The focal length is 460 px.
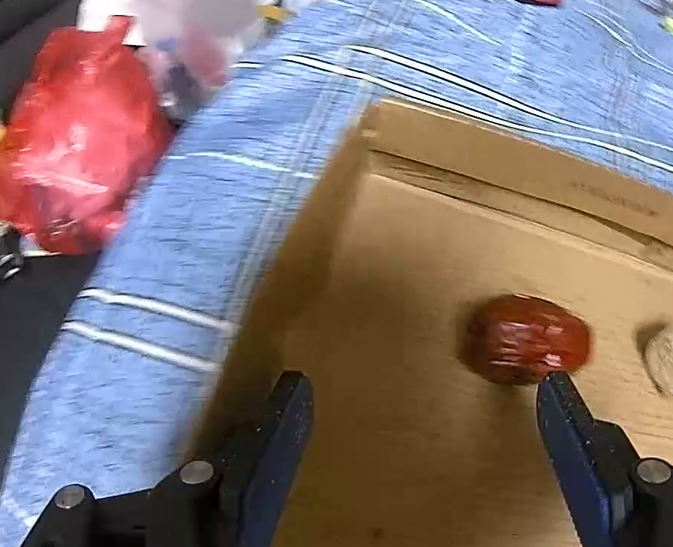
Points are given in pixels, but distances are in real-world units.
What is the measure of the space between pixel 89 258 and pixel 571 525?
576 millimetres

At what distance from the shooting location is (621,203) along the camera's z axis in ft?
0.492

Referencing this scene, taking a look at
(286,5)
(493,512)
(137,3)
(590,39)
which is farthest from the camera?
(286,5)

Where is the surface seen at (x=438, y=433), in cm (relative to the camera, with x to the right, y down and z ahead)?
(2.9, 4.8, 13.1)

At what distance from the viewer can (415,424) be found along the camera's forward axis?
133 mm

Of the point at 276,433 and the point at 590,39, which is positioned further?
the point at 590,39

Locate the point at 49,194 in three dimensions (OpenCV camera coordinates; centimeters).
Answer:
(-33.0, -8.3, 44.5)

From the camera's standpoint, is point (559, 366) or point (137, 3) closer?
point (559, 366)

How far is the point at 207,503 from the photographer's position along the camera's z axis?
0.247ft

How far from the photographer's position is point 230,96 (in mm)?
211

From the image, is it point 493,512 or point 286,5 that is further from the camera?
point 286,5

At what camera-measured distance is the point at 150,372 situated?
0.140 metres

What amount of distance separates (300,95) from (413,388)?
0.469 feet

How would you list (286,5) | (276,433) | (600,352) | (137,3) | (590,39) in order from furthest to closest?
(286,5), (137,3), (590,39), (600,352), (276,433)

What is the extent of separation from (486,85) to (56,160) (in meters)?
0.444

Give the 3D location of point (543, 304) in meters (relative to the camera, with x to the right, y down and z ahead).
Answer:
(0.065, 0.010, 0.137)

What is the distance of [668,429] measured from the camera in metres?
0.130

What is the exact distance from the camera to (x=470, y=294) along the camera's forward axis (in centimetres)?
15.4

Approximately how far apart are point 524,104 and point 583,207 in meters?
0.083

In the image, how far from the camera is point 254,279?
155mm

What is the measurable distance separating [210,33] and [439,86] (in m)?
0.448

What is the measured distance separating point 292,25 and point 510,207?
0.168 meters

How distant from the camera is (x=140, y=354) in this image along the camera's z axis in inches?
5.63
